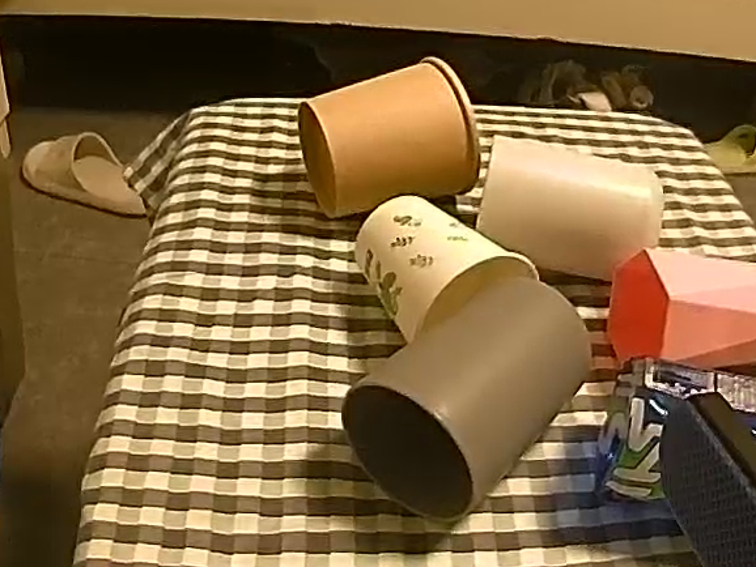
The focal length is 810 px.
If the brown paper cup seen at 382,137 and the white cup seen at 578,213 got mixed up and traded places, where would the brown paper cup seen at 382,137 sit relative to the white cup seen at 578,213 afterward, right or left? -> Right.
Starting at the white cup seen at 578,213 in the picture, which direction, right or left, leads horizontally to the brown paper cup seen at 382,137? -> Left.
To push the pink box seen at 695,308 off the farther of the photo's left and right edges, which side of it do I poke, right or left? -> Right.
With y pointing up, when moving the mouse from the grey cup seen at 455,408 to the white cup seen at 578,213, is the vertical offset positive or negative? -> Positive.
